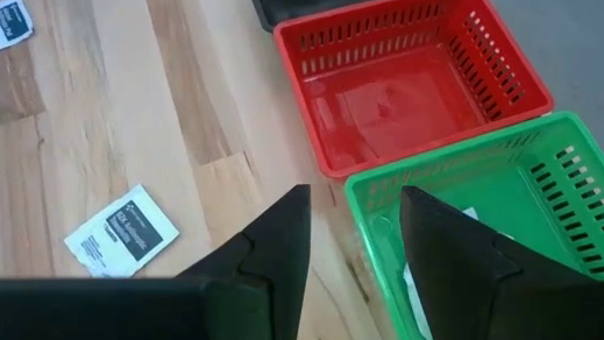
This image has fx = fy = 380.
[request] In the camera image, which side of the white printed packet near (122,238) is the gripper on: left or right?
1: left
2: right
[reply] 2
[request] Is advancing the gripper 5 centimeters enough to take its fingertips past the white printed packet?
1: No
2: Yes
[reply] 1
